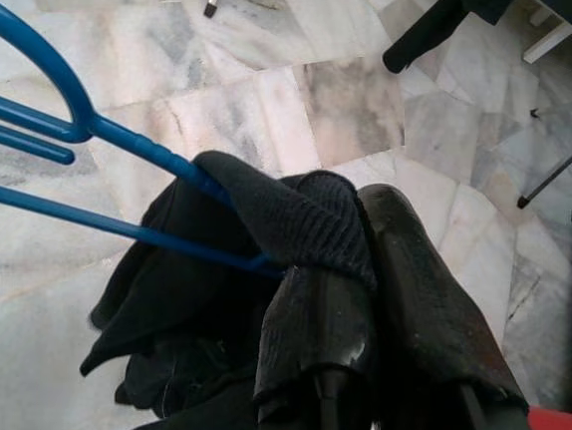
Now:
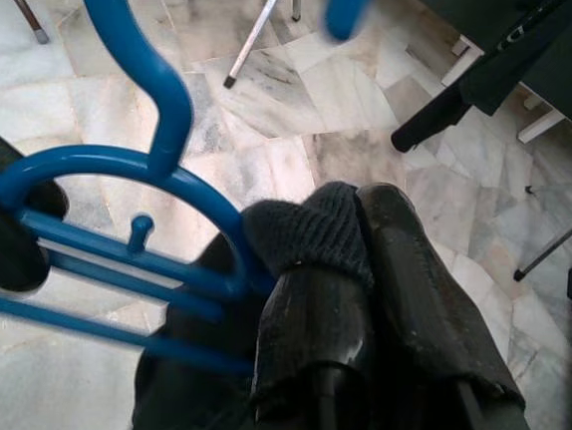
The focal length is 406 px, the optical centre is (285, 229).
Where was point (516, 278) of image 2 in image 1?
[520, 205]
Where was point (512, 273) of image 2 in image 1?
[516, 201]
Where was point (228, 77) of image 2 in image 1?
[208, 5]
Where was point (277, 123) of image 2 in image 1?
[264, 53]
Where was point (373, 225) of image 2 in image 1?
on the gripper
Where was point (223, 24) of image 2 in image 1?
out of view
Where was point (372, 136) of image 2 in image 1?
[367, 63]
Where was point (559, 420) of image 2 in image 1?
[560, 341]
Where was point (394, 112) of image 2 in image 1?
[389, 35]
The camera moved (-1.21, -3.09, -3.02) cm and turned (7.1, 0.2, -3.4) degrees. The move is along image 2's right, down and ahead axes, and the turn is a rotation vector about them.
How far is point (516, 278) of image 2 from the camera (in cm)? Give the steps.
Same point in image 1: (520, 205)
Lens distortion: small
Without the rotation = (520, 205) rotated by (-7.1, -0.2, 3.4) degrees = (518, 269)
Disparity in y = 269 - 278 = -9 px, too small to triangulate
Estimated depth: about 124.3 cm
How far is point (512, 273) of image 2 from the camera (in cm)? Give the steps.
Same point in image 1: (516, 201)
Lens distortion: small
Without the rotation = (516, 201) rotated by (-7.1, -0.2, 3.4) degrees = (514, 265)
Disparity in y = 265 - 273 = -8 px, too small to triangulate
Estimated depth: about 124.7 cm
